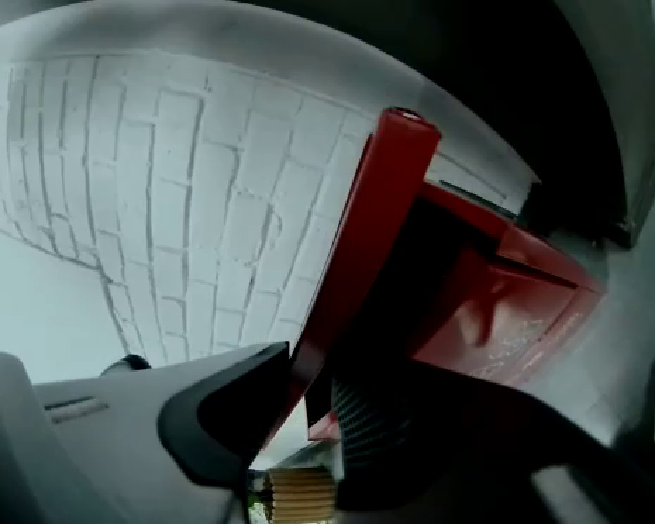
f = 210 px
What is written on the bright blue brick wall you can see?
The bricks are whitish, not blue, with no visible writing.
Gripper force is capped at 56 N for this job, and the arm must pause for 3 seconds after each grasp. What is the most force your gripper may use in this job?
Your gripper may use at most 56 N.
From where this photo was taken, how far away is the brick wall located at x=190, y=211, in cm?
From the viewpoint of this photo, the brick wall located at x=190, y=211 is 28.2 cm away.
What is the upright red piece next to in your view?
The upright red piece is next to a dark opening in the red object.
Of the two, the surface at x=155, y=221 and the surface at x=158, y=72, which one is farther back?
Seen from the camera, of the surface at x=155, y=221 and the surface at x=158, y=72 the further one is the surface at x=155, y=221.
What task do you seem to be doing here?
Handling or opening a red object
